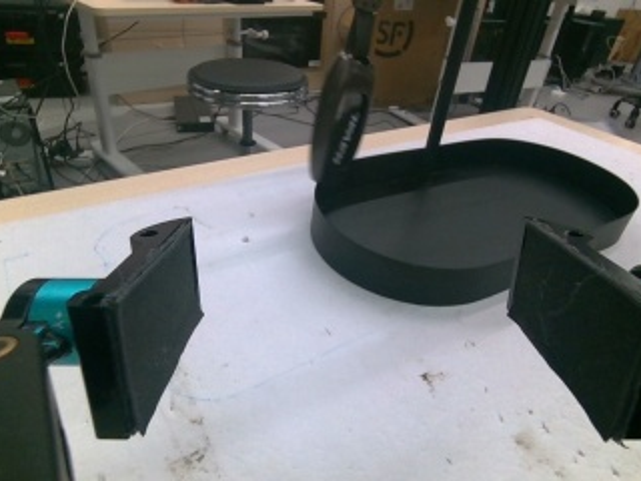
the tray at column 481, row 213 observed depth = 0.378 meters
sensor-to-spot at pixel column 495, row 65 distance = 1.403 meters
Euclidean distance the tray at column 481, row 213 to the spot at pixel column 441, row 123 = 0.085 meters
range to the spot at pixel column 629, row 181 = 0.481 meters
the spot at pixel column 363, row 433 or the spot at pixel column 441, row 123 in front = the spot at pixel column 363, row 433
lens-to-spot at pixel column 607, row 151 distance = 0.557 meters
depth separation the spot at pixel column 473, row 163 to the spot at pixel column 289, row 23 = 2.201 meters
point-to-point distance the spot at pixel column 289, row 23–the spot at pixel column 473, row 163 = 2.555 meters
